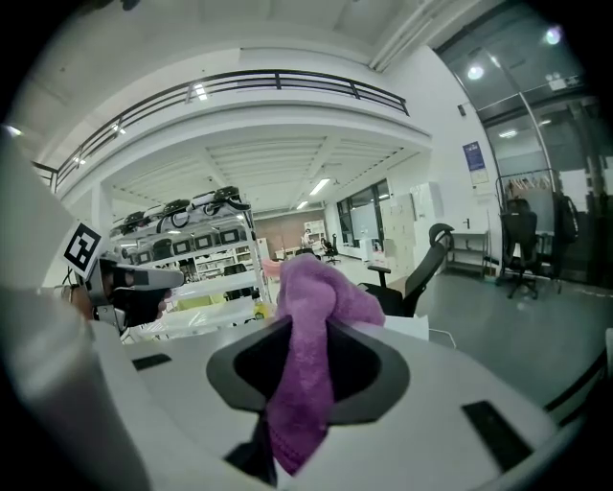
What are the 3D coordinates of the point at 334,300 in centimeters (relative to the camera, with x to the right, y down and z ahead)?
(1.8, 4.0, 10.4)

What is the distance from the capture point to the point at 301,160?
2722 mm

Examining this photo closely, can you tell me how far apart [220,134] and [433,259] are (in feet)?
7.17

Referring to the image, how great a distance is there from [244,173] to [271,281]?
11.172ft

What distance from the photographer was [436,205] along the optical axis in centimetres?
206.3

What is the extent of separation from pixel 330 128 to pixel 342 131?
0.655 feet

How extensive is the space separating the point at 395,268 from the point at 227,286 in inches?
130.75

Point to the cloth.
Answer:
(309,315)

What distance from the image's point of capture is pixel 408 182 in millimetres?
2685

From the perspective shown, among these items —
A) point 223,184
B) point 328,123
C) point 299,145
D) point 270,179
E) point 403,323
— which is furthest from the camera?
point 270,179

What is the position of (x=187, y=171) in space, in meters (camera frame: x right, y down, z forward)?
(-2.189, -1.347, 1.937)

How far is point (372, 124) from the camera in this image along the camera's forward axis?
157.4 centimetres

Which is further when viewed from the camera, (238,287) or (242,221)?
(242,221)

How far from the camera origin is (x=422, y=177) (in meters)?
2.34

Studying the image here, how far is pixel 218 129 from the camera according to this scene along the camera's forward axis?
1113 mm

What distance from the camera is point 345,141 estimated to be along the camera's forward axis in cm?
222.4

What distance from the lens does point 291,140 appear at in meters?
2.00

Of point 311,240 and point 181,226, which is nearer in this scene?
point 181,226
